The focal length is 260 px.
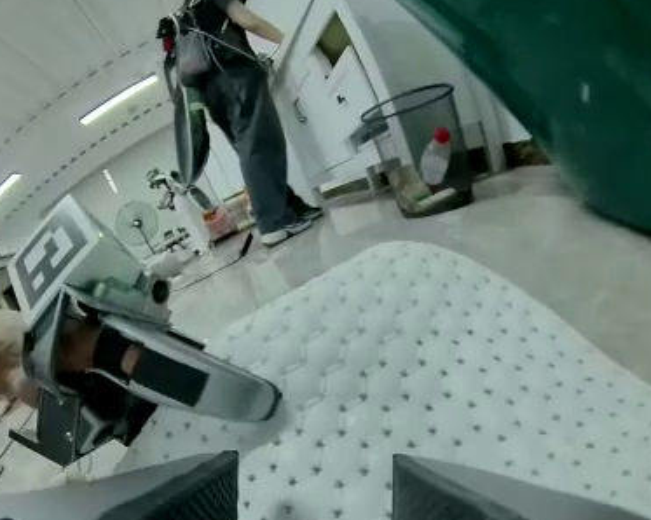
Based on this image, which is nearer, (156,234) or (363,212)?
(363,212)

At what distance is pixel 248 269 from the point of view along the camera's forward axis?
88.3 cm

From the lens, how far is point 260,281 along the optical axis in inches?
25.82

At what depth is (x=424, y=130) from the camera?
0.57 metres

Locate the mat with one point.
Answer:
(513,384)

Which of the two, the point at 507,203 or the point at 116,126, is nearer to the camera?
the point at 507,203

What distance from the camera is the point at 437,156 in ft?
1.92

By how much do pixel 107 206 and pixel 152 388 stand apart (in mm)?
6178

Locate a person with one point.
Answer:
[227,79]

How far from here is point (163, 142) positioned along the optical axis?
15.626 feet

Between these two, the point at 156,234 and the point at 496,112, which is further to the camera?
the point at 156,234

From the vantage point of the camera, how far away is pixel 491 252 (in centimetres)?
32.8

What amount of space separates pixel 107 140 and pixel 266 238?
546.4cm

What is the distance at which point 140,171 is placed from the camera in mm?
4654

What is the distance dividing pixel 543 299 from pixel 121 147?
6370mm

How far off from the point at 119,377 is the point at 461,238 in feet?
1.51

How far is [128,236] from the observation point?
416.6 centimetres

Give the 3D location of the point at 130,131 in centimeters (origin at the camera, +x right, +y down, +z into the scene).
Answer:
(-370.5, -268.4, 440.7)

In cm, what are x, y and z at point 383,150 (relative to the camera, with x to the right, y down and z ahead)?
(14.1, -27.5, 65.6)
